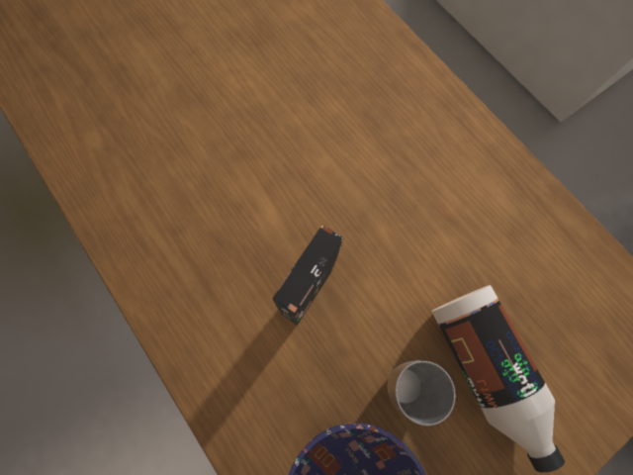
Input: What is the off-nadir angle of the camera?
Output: 17°
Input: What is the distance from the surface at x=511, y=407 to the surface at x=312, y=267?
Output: 24 cm
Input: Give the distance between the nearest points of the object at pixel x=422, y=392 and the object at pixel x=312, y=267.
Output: 11 cm
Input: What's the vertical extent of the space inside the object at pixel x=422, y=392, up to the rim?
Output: 8 cm
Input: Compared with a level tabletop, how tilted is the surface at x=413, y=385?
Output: 0°
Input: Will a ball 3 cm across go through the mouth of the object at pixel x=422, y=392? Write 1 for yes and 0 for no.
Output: 1
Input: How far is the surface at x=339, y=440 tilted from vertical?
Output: 40°
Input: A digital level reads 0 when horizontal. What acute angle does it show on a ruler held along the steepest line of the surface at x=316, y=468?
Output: 45°
